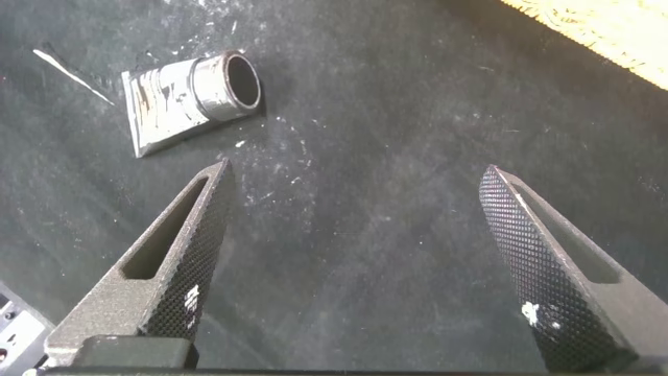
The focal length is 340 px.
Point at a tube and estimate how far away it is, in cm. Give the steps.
Position in the image: (193, 94)
Opposite edges: (186, 61), (199, 129)
Size in the image = sqrt((199 - 186)**2 + (129 - 61)**2) = 69 px
Actual size ~ 5.0 cm
Distance from the camera = focal length * actual size / size in the image = 340 * 5.0 / 69 = 24.6 cm
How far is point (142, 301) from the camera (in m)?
0.071
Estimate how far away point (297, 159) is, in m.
0.275
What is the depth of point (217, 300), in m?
0.296
